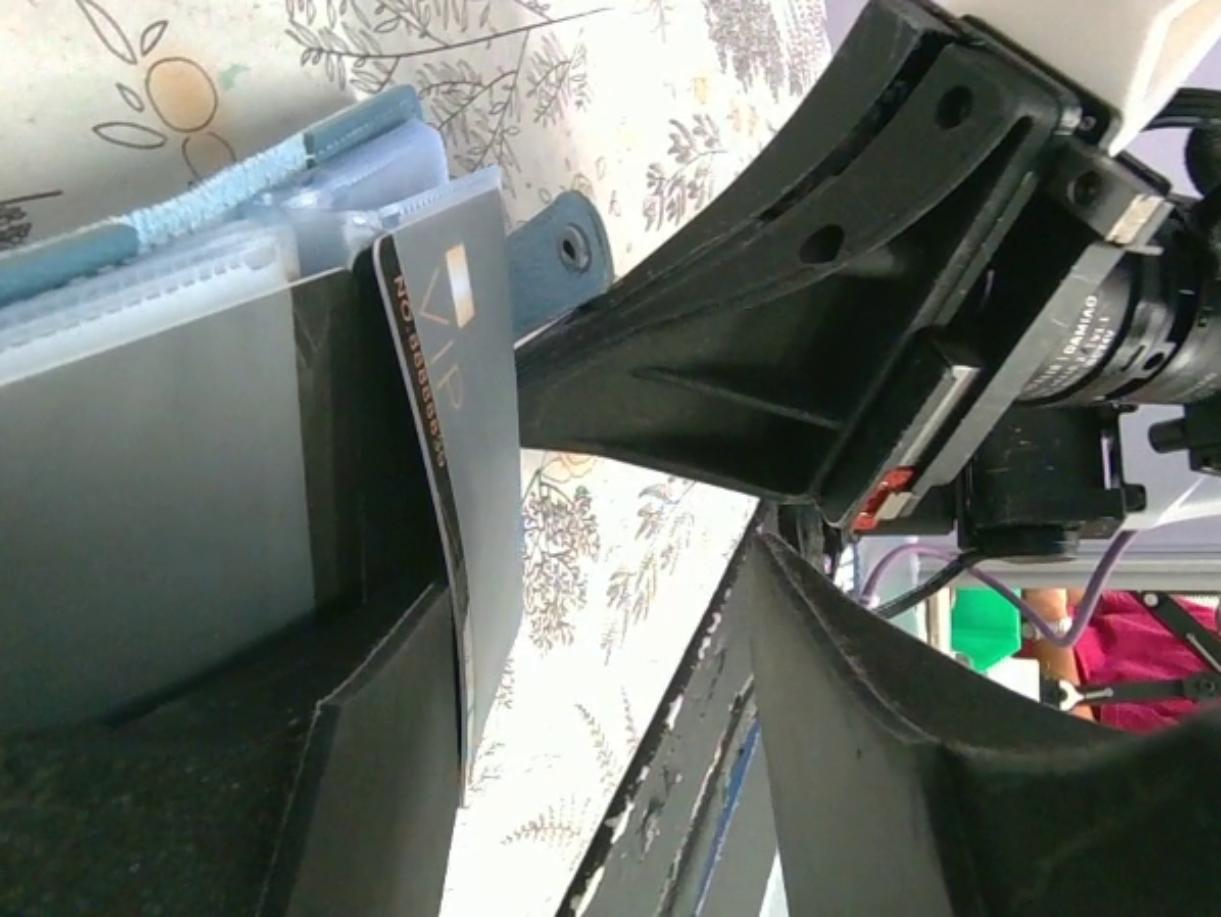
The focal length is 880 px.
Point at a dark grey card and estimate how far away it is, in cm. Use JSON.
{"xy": [446, 252], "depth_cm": 12.4}
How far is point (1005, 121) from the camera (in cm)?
14.9
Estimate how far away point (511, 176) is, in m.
0.220
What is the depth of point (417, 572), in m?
0.118
